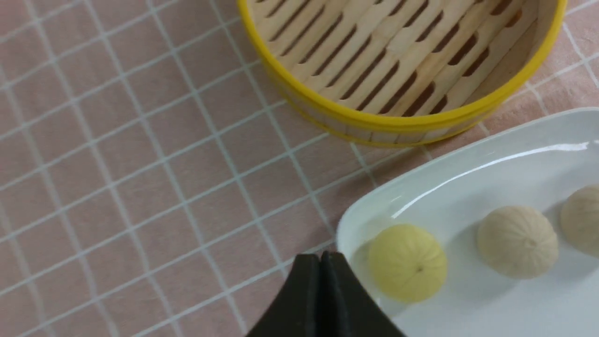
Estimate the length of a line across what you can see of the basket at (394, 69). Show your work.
Physical size ≈ 17.3 cm
Edge pixels: (267, 73), (533, 73)
Size in the image = 533 - 267 = 266 px
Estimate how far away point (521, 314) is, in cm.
31.1
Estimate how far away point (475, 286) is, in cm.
31.6
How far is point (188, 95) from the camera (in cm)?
36.2
